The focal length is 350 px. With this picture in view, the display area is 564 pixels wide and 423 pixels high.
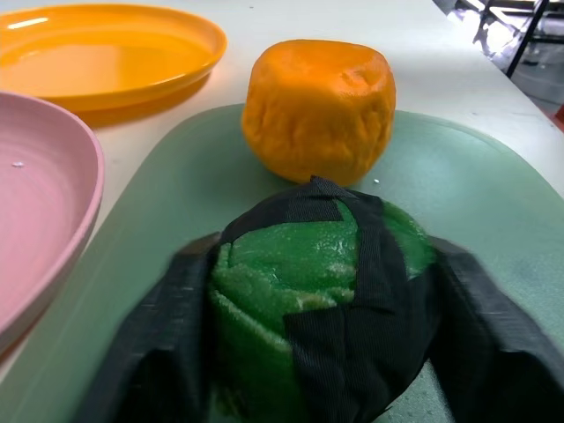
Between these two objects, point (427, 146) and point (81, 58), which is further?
point (81, 58)

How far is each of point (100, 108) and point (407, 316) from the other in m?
0.205

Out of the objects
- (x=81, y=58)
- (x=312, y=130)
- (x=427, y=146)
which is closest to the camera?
(x=312, y=130)

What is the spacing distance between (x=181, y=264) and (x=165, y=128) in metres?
0.152

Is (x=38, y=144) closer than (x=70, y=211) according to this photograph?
No

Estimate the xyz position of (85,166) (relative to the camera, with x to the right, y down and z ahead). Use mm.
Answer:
(-86, -20, 152)

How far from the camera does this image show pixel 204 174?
169 mm

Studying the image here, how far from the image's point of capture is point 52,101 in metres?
0.189

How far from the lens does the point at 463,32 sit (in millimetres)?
397

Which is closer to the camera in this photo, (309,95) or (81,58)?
(309,95)

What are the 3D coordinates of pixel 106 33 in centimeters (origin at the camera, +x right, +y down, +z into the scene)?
(-16.2, -16.7, 31.8)

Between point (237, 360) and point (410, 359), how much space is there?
3.2cm

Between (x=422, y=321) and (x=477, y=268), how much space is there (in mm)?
18

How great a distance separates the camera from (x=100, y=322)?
11.0 centimetres

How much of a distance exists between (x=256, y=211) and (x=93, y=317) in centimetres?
7.1

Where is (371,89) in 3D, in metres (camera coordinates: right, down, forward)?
(0.035, -0.048, 0.134)

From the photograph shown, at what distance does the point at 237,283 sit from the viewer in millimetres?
66

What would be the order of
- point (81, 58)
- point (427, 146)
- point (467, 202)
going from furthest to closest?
point (81, 58) → point (427, 146) → point (467, 202)

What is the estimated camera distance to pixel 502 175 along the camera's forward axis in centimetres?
18.3

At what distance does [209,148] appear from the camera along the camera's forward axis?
18.7 cm

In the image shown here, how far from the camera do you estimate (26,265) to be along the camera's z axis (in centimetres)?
12.3

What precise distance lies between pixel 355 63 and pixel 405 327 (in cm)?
11.4

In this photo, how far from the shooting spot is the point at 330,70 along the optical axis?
0.135 meters
